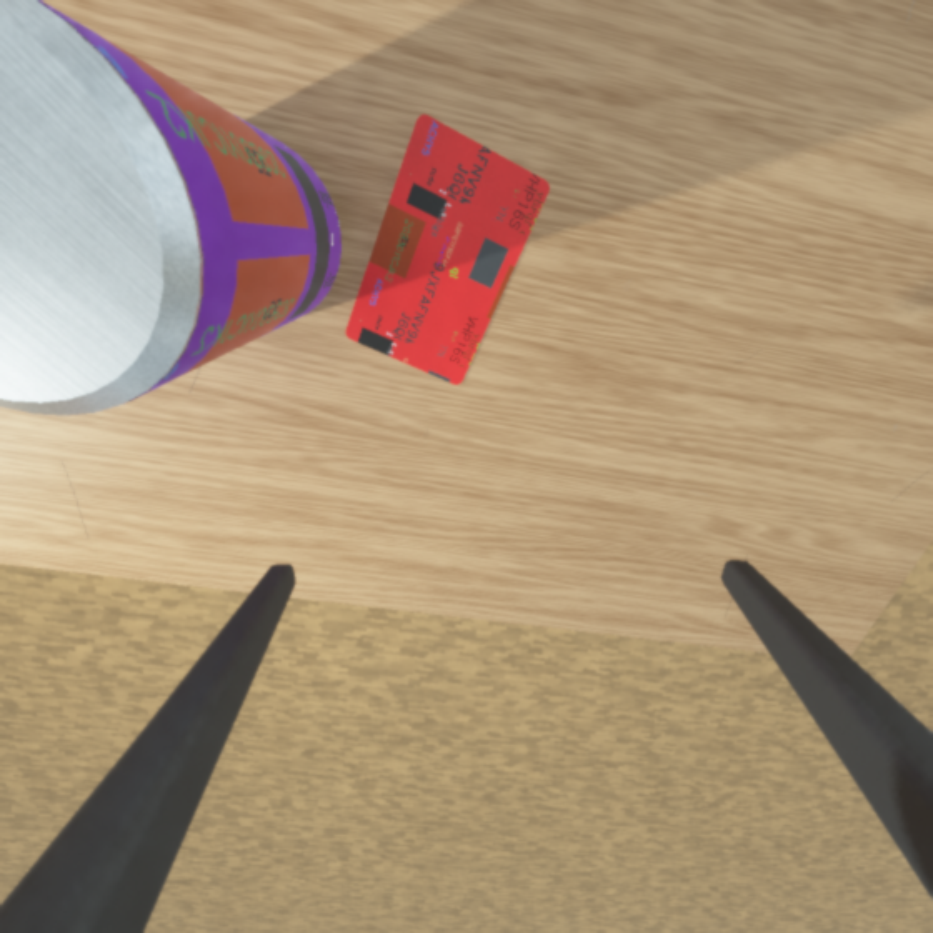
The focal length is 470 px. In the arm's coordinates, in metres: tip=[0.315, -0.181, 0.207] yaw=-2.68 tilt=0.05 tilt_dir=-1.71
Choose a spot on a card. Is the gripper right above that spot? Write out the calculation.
Card: pixel (444, 250)
Going straight down, the gripper lands at: (482, 418)
Gap right in the image ≈ -0.016 m
Gap up in the image ≈ 0.072 m
Image right, in the arm's axes = (cos(yaw), sin(yaw)) = (cos(-2.68), sin(-2.68)) = (-0.895, -0.445)
Image up, in the arm's axes = (-sin(yaw), cos(yaw)) = (0.445, -0.895)
Move = gap right × image right + gap up × image up = -0.016 × (-0.895, -0.445) + 0.072 × (0.445, -0.895) = (0.046, -0.057) m
New position = tip + move = (0.315, -0.181) + (0.046, -0.057) = (0.361, -0.238) m
Length of the move = √(0.046² + (-0.057)²) = 0.073 m
Lined up (within 0.02 m)? 0.073 ≥ 0.02, so no
